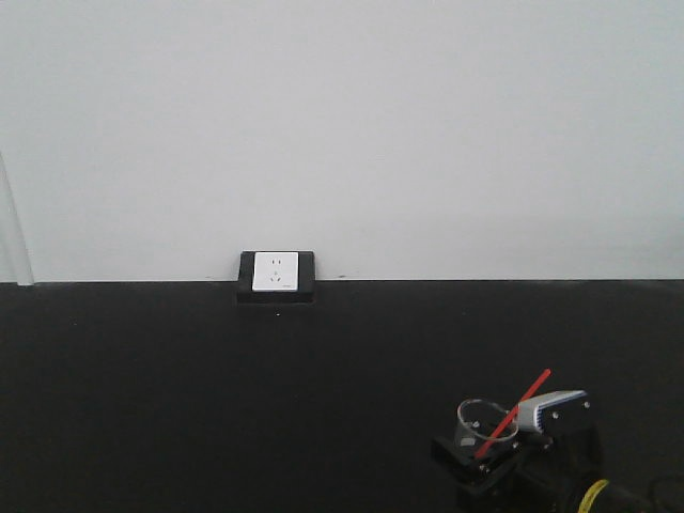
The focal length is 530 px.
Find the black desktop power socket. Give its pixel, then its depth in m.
(264, 276), 1.016 m
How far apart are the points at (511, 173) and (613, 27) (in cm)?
29.3
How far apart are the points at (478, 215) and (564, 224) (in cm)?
18.3
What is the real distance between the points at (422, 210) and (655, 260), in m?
0.504
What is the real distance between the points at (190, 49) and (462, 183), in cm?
54.8
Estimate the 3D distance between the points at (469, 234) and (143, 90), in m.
0.670
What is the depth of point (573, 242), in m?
1.083
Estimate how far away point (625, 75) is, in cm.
93.7
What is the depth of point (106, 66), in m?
0.918
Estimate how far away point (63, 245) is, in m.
1.055
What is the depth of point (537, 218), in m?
1.056
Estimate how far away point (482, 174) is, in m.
1.009
